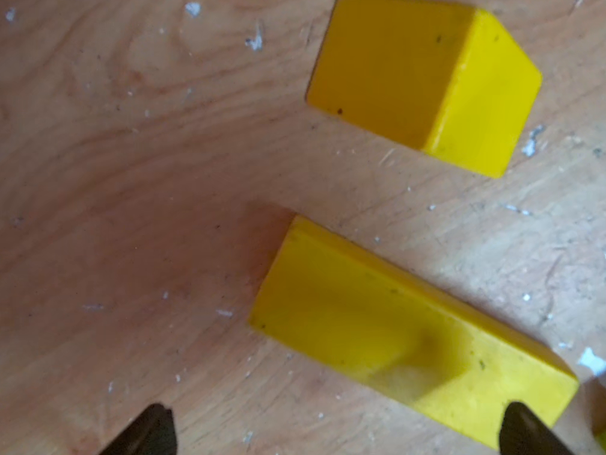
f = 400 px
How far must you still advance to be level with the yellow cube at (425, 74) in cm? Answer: 2.6 cm
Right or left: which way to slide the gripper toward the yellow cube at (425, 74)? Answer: Right
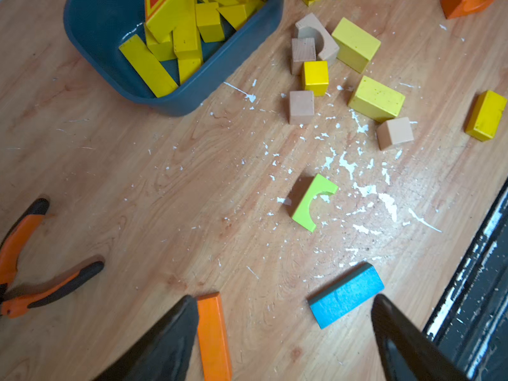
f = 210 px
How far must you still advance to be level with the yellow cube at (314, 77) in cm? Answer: 23.2 cm
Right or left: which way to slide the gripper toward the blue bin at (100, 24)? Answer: Left
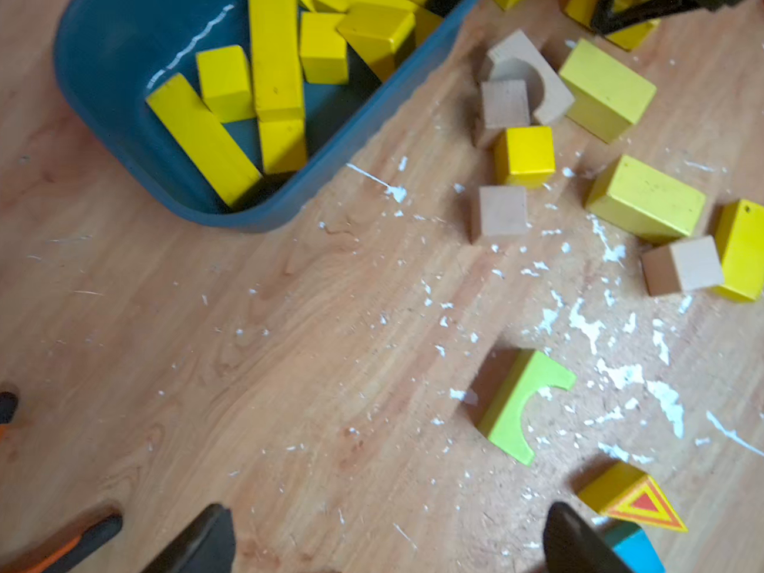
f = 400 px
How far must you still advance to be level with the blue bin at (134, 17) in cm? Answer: 23.2 cm
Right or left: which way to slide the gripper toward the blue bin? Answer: Left
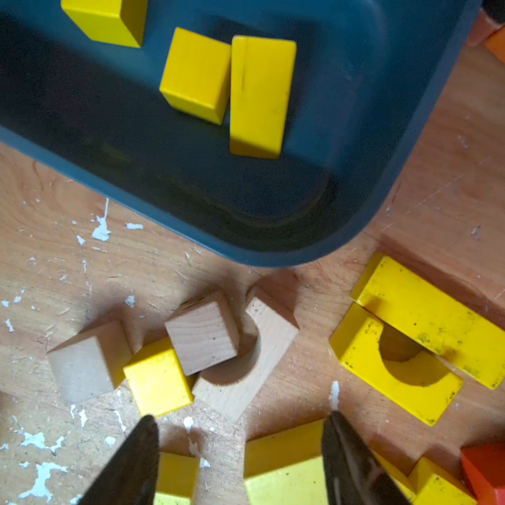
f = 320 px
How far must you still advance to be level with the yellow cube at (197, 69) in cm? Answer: 11.2 cm
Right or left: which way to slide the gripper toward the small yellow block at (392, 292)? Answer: Right
